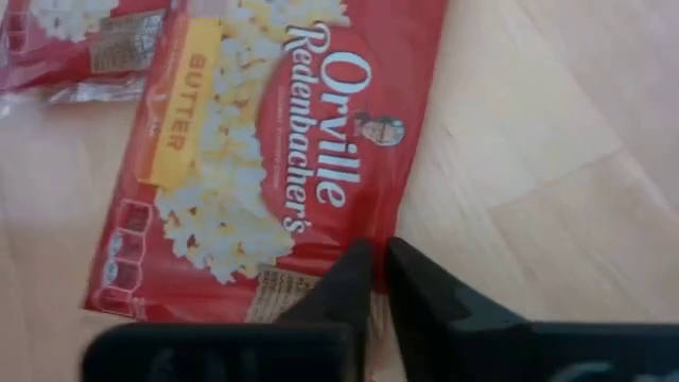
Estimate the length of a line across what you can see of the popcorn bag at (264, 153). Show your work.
Physical span: about 9.6 cm
Edge pixels: (136, 120), (403, 190)
Apparent span = sqrt((403 - 136)^2 + (190 - 120)^2) = 276 px
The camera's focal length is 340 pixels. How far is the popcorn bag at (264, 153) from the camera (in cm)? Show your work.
Depth = focal length * physical span / apparent span = 340 * 9.6 / 276 = 11.8 cm
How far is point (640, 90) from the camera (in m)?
0.10
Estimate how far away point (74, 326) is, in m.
0.13
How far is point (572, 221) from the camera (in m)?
0.10
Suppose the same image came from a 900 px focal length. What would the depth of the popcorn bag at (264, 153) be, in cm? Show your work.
Depth = focal length * physical span / apparent span = 900 * 9.6 / 276 = 31.3 cm
